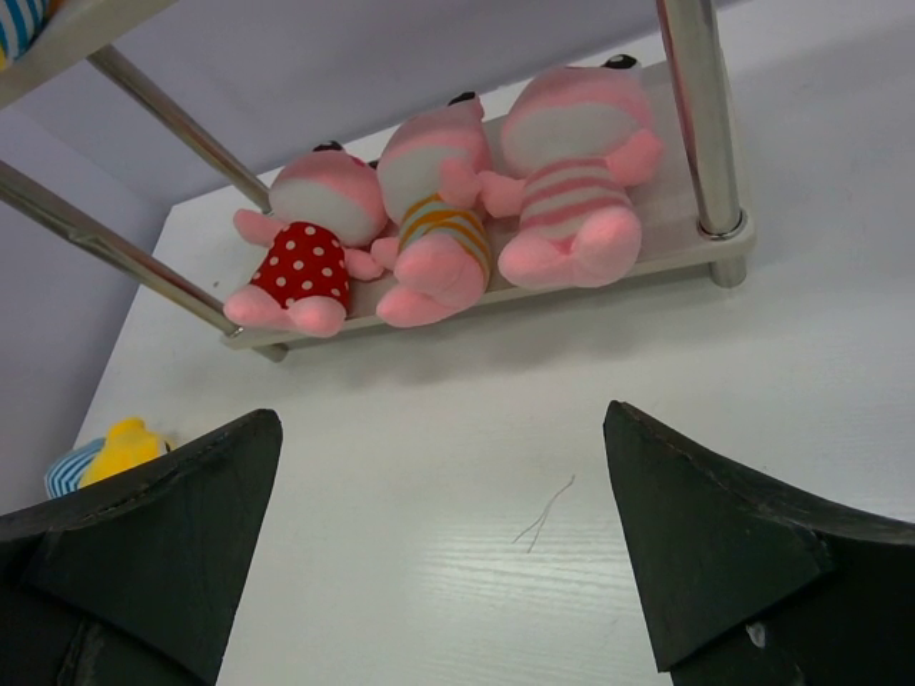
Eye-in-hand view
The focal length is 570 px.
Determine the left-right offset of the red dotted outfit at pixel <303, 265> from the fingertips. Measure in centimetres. 12.3 cm left.
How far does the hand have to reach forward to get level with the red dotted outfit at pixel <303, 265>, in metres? About 0.272 m, forward only.
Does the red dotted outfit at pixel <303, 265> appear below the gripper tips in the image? No.
